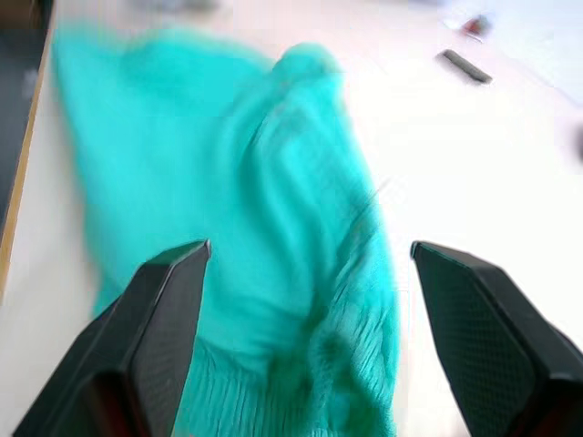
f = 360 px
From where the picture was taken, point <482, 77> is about 556 mm away.
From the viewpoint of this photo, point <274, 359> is 162 mm away.
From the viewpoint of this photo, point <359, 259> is 194 mm away.
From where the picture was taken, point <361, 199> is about 236 mm away.
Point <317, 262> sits 196 mm from the camera.
